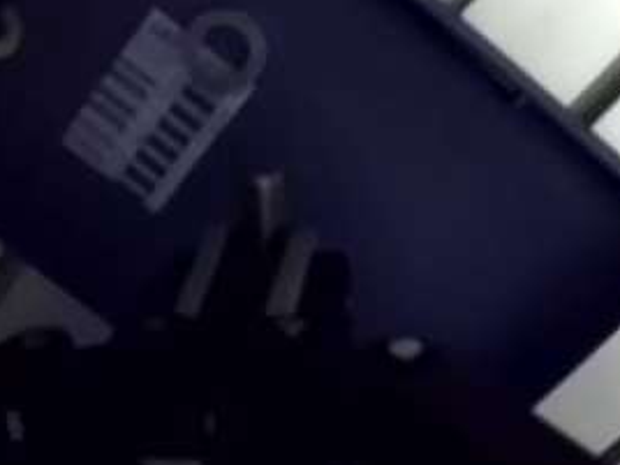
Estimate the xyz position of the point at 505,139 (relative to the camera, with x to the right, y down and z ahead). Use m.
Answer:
(0.054, -0.025, 0.239)

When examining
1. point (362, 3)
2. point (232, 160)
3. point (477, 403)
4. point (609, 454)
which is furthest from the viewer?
point (609, 454)

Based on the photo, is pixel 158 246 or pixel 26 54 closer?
pixel 26 54

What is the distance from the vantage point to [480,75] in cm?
23.2

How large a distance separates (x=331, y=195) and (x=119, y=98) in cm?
6.6

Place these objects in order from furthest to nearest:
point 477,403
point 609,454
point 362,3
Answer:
point 609,454
point 362,3
point 477,403

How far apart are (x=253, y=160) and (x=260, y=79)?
0.078 ft

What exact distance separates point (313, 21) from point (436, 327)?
99mm

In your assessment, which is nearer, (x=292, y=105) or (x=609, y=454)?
(x=292, y=105)

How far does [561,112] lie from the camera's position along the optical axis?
211 millimetres

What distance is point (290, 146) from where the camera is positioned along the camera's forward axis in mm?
246

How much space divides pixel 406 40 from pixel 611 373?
0.426 ft

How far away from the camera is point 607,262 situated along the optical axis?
0.251 metres

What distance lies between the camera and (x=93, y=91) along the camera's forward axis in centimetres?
24.5

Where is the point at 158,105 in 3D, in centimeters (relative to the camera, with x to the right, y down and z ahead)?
(-4.3, -3.5, 24.5)

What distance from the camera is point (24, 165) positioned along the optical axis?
256 mm

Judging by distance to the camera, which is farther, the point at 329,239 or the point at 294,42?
the point at 329,239

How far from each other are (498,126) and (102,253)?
121 mm

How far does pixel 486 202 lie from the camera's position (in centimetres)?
24.8

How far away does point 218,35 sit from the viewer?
23.5 cm

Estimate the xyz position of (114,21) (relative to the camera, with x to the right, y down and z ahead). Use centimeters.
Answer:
(-5.5, -5.7, 23.6)

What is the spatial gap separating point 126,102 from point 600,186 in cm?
13.6

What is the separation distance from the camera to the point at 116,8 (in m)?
0.234
